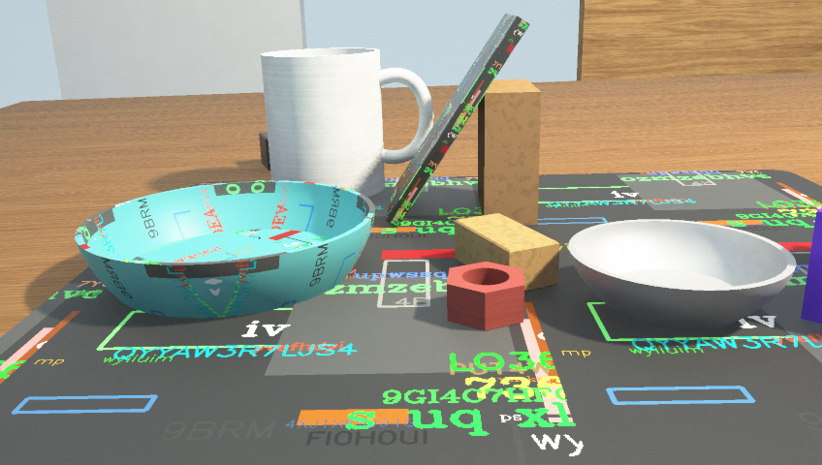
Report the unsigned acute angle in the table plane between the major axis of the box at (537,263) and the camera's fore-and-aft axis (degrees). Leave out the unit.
23
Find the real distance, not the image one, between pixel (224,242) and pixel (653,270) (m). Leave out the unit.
0.23
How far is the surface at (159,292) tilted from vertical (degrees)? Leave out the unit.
24
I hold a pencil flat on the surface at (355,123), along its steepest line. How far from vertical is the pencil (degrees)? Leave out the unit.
0
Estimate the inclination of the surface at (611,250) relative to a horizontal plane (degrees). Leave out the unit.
55
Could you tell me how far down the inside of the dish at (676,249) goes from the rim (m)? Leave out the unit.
0.02
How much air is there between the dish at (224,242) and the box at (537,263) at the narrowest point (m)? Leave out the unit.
0.04
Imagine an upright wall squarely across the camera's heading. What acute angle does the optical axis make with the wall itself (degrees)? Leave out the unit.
72
